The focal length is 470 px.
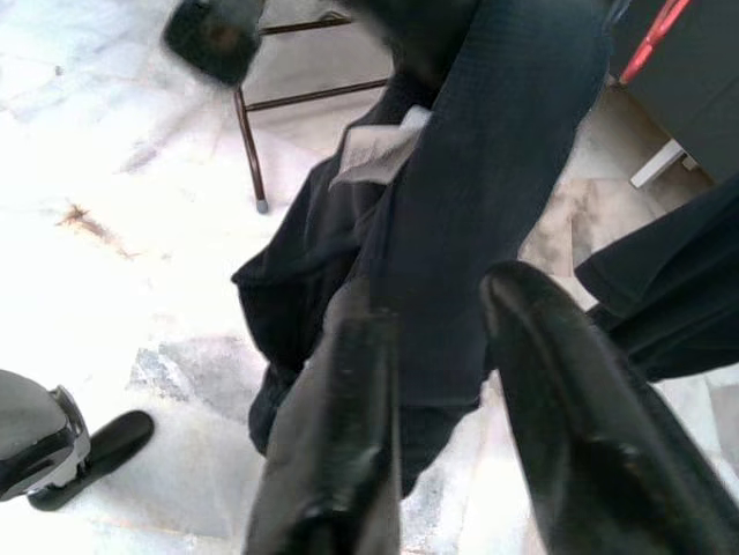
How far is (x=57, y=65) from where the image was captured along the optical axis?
1156 mm

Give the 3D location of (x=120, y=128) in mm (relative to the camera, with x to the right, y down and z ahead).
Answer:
(-591, -342, 1099)

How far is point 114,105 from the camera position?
1127 mm

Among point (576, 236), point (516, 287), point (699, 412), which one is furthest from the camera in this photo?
point (576, 236)

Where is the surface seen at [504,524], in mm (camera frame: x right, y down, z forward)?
(239, 449, 838)

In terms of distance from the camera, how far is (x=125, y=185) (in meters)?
1.028

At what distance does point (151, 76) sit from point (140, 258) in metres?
0.538

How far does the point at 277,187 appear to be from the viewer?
3.568ft

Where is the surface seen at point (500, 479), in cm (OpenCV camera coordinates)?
(24.3, 38.4, 87.4)

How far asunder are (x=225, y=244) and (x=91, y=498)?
51.3cm

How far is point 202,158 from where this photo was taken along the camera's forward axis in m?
1.097

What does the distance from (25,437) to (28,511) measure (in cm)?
47.1

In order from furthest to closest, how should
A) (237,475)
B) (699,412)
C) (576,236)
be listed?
(576,236)
(699,412)
(237,475)

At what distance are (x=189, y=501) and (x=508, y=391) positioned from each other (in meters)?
0.831

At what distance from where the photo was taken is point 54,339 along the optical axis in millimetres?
851

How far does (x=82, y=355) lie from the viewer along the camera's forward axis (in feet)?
2.776

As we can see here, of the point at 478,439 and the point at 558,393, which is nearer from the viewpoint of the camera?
the point at 558,393

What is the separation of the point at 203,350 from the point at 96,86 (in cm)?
75.3

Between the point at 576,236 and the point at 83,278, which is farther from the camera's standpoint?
the point at 576,236

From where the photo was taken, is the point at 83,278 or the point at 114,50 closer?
the point at 83,278

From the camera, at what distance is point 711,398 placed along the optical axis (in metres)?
1.034

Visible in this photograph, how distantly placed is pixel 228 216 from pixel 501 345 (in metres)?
1.022

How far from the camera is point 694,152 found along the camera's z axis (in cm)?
109.8
